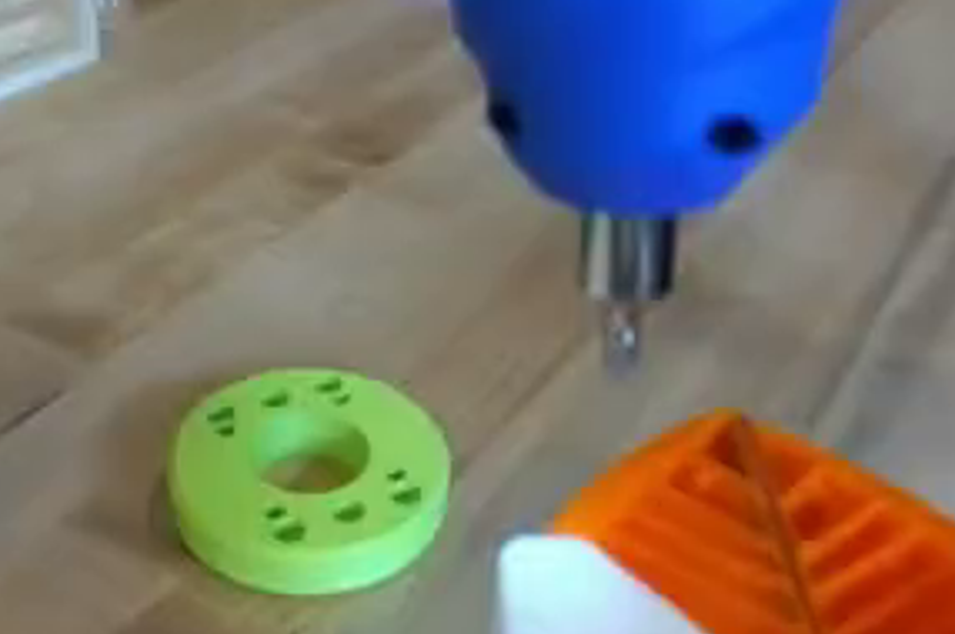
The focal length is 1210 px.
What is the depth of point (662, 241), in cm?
14.5
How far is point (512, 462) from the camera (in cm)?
41.3
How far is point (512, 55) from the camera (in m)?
0.133
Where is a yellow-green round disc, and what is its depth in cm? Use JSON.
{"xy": [308, 472], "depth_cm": 39.1}
